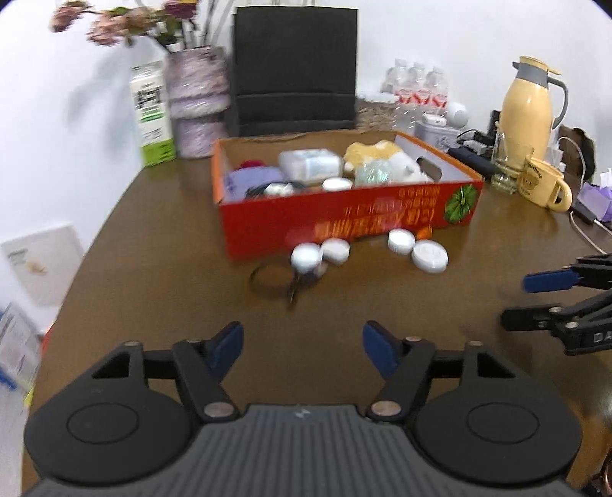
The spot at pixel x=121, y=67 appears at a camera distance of 18.4 inches.
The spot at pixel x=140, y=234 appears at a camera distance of 13.1 inches.
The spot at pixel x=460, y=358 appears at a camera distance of 3.3 inches.
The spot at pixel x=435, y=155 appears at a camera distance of 15.6 inches.
